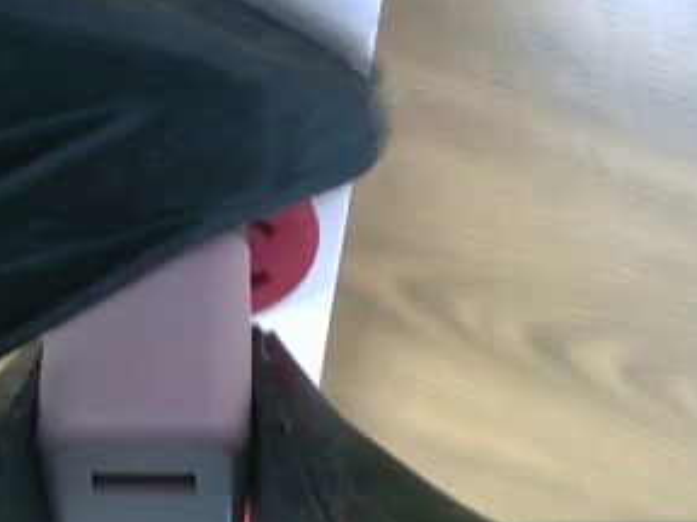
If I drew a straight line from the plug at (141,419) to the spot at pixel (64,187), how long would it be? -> roughly 3.1 cm
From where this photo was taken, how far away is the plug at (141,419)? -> roughly 11.3 cm
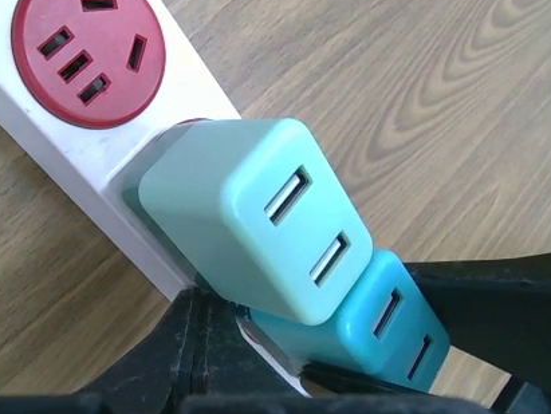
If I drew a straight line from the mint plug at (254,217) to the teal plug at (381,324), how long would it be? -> roughly 4.4 cm
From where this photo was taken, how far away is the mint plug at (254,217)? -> roughly 9.5 cm
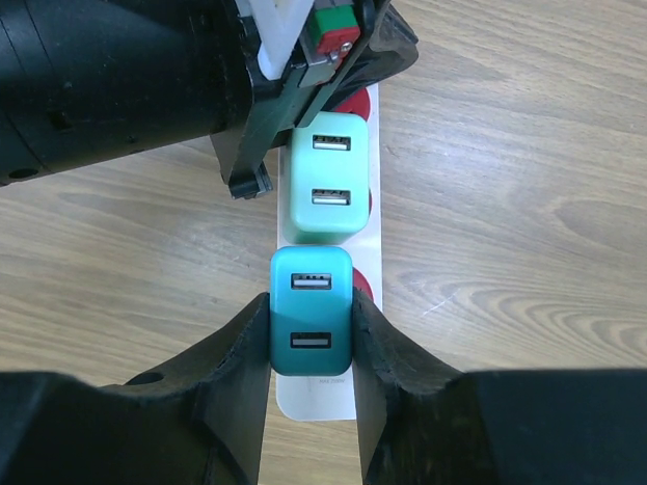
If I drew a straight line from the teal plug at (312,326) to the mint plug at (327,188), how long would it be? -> roughly 4.0 cm
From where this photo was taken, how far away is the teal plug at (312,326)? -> roughly 12.0 cm
